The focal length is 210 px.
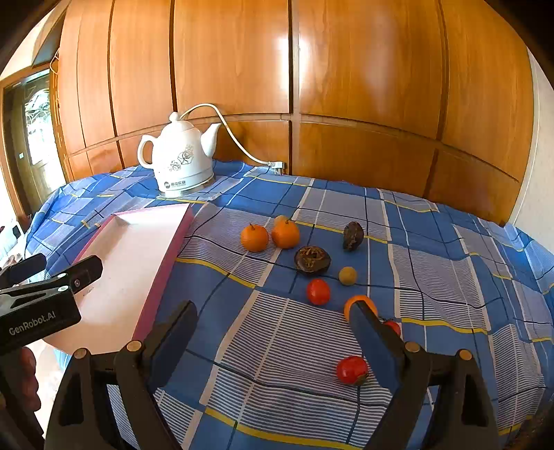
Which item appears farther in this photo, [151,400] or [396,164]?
[396,164]

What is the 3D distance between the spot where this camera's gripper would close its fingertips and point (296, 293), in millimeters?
120

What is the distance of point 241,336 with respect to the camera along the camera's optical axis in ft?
0.634

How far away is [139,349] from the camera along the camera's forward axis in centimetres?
6.2

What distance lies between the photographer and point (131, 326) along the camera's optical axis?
0.190 m

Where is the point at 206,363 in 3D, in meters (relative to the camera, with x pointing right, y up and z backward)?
(-0.062, -0.113, -0.167)

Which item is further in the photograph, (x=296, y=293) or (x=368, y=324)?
(x=296, y=293)

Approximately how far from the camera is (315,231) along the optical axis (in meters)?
0.343

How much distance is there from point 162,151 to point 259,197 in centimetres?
24.7

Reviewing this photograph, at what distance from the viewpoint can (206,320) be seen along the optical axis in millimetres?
203

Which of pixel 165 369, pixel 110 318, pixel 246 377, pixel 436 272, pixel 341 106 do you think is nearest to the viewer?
pixel 165 369

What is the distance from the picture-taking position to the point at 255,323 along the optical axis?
20.8 cm

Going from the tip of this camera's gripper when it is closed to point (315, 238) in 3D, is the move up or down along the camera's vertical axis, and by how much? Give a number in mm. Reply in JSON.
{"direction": "up", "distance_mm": 41}

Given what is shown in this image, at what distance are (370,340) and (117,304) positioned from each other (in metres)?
0.279

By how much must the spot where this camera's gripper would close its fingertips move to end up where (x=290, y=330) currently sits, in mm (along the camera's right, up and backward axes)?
(17, -54, -73)

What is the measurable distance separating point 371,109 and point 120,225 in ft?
2.025

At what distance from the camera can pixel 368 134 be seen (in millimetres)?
436

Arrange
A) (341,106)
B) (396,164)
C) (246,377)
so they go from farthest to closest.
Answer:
(396,164)
(341,106)
(246,377)

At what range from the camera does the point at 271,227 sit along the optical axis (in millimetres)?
350

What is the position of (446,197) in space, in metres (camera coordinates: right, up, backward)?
(0.487, 0.124, -0.440)

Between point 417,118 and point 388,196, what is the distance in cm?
22.0

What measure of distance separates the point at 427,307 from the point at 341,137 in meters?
0.427

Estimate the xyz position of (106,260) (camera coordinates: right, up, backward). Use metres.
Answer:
(-0.281, -0.031, -0.278)

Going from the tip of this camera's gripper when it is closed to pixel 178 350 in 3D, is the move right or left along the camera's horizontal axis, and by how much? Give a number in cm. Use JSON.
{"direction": "left", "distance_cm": 4.3}

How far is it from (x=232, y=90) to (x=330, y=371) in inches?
24.61

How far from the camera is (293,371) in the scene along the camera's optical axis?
0.165 m

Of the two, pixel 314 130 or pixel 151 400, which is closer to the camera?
pixel 151 400
